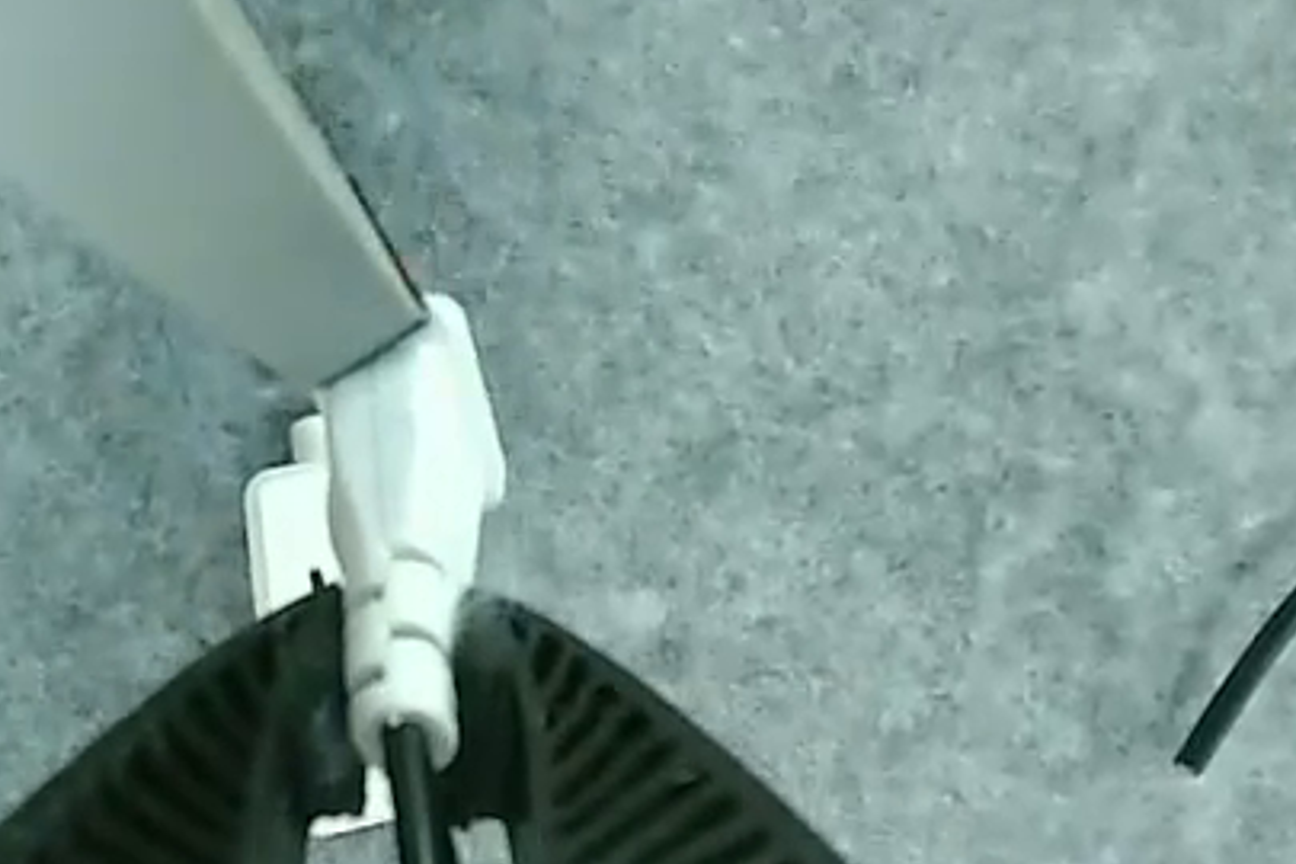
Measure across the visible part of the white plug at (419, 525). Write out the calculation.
Physical span ≈ 3.8 cm
Edge pixels: (403, 340), (440, 764)
Span in the image = √((440 − 403)² + (764 − 340)²) = 426 px
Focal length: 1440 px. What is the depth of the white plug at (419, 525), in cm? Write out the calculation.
Distance = focal length × physical span / span in the image = 1440 × 3.8 / 426 = 12.8 cm
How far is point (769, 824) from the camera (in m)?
0.097
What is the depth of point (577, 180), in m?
0.226
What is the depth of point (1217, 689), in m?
0.216
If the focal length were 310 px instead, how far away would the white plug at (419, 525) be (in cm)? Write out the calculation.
Distance = focal length × physical span / span in the image = 310 × 3.8 / 426 = 2.8 cm
